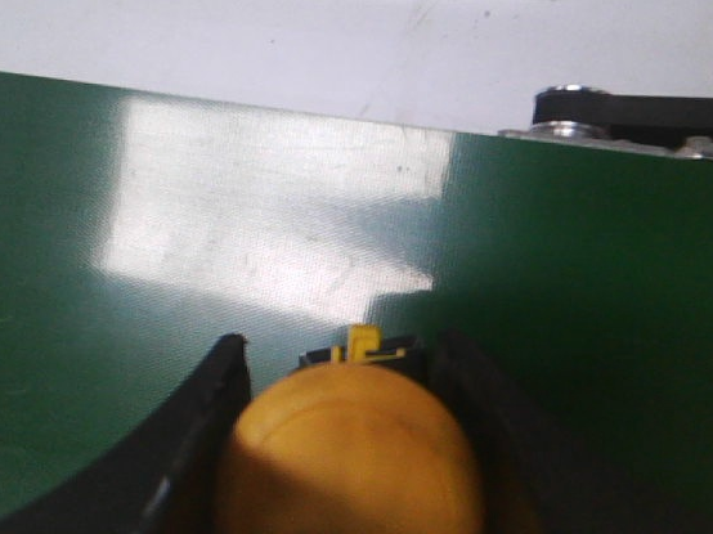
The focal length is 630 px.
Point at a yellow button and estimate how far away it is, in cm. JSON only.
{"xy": [351, 449], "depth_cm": 8.5}
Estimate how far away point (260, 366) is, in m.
0.185
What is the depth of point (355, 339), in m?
0.111
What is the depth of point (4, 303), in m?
0.200
